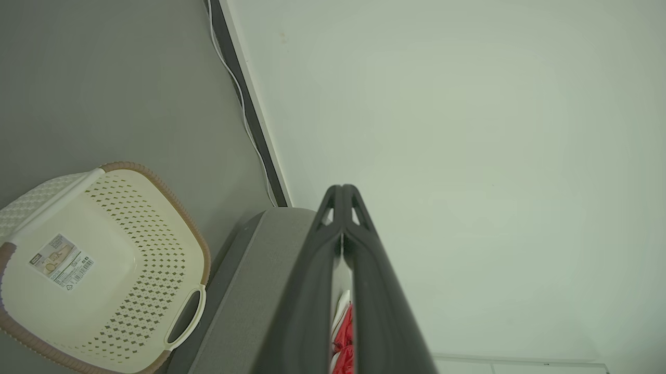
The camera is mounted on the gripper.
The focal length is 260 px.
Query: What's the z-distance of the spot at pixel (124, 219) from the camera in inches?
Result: Around 17.1 inches
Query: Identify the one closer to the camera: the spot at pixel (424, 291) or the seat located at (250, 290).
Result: The seat located at (250, 290)
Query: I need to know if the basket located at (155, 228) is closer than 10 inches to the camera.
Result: No
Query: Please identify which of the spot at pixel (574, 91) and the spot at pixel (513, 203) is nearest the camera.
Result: The spot at pixel (574, 91)
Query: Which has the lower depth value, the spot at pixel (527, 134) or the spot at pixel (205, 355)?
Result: The spot at pixel (205, 355)
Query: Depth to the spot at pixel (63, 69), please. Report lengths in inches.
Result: Around 14.4 inches
